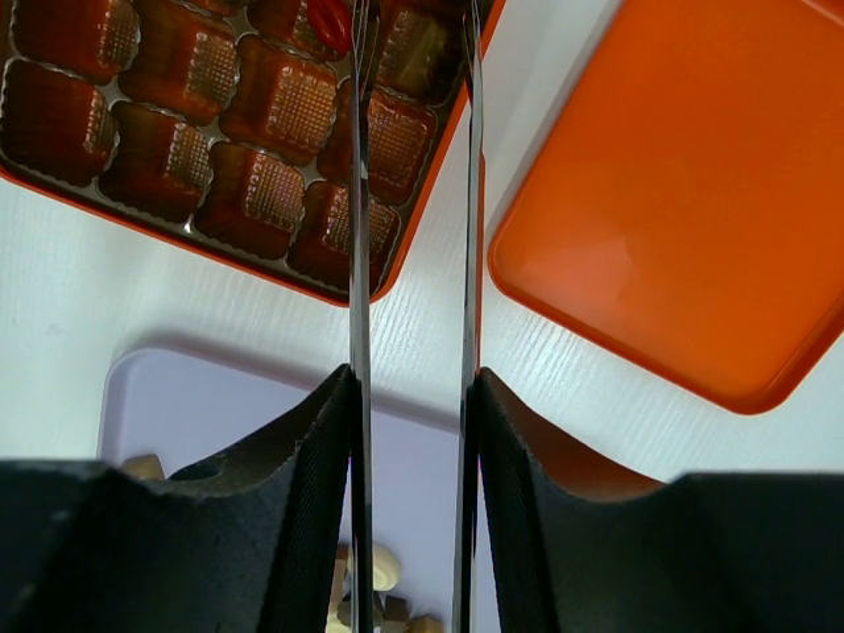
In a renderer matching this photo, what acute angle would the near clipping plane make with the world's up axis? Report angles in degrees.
approximately 72 degrees
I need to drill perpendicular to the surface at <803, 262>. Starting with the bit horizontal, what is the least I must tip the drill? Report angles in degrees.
approximately 90 degrees
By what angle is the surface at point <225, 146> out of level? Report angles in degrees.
approximately 6 degrees
